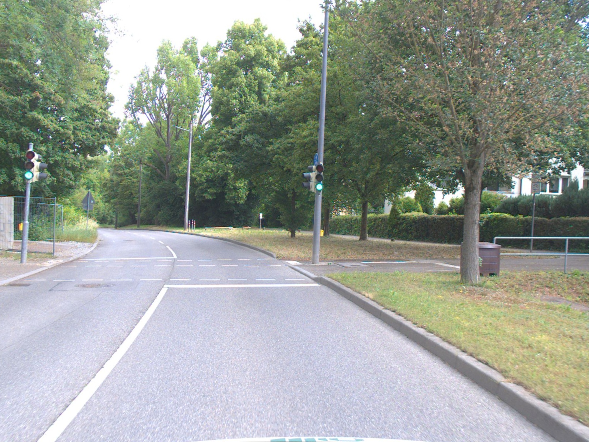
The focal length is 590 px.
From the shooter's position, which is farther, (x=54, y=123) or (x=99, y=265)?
(x=54, y=123)

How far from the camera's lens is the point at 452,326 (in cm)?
759

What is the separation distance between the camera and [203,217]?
66.7 meters

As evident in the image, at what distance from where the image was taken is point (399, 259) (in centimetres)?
2094

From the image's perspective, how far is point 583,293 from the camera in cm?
1458

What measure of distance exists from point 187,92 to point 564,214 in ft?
153

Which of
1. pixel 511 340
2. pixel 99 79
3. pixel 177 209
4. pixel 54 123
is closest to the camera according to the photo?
pixel 511 340

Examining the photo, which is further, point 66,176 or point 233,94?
point 233,94

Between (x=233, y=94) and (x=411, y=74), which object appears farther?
(x=233, y=94)

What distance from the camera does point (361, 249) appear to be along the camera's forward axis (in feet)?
77.4

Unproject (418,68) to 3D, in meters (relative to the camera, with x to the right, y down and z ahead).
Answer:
(2.23, -2.62, 10.71)

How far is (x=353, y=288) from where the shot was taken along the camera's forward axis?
1190cm

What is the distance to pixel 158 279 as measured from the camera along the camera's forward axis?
14650 millimetres

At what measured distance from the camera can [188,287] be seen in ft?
42.7

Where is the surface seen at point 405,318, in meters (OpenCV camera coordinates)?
(1.57, 1.32, 8.47)

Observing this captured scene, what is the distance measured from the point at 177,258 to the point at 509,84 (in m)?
14.0

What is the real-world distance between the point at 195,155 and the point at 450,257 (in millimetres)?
43227

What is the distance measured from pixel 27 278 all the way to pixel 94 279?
1.66 meters

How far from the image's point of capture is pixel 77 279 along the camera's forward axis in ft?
47.3

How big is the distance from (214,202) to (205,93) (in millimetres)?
20947

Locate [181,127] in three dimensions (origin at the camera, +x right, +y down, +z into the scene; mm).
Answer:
(-12617, -9908, 66214)

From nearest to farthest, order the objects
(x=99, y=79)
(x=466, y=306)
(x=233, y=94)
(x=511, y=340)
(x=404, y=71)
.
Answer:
(x=511, y=340), (x=466, y=306), (x=404, y=71), (x=99, y=79), (x=233, y=94)

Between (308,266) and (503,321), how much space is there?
10702 millimetres
